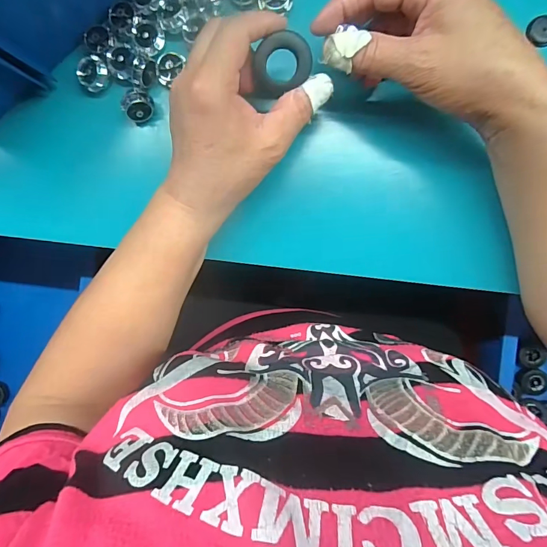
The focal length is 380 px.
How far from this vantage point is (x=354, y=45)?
0.233 metres

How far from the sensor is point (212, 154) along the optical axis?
23.2cm

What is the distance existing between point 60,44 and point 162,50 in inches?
3.68

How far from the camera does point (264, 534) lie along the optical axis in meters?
0.149

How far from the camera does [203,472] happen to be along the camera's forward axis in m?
0.176

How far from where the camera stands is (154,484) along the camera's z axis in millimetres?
176

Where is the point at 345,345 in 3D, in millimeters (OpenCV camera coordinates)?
(52, 53, 293)

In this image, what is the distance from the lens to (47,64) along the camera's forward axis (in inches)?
11.33

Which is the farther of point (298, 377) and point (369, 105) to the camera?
point (369, 105)

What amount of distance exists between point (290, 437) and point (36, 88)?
309 millimetres

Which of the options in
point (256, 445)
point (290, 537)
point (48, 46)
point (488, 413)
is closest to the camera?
point (290, 537)

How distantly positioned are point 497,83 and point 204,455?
0.248 m

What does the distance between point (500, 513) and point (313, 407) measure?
8.9cm

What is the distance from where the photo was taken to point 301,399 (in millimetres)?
224

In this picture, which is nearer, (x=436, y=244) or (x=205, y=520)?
(x=205, y=520)

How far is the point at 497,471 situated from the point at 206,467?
0.127m

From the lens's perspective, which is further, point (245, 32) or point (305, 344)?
point (305, 344)

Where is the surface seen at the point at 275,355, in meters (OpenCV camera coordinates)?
(0.000, 0.055, 0.262)

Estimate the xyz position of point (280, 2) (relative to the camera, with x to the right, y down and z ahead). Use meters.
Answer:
(0.004, -0.204, 0.282)

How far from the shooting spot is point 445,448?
0.193m

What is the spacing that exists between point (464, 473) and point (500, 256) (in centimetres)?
17.4

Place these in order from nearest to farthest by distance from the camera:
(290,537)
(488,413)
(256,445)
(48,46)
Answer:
1. (290,537)
2. (256,445)
3. (488,413)
4. (48,46)

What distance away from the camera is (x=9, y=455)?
0.715 feet
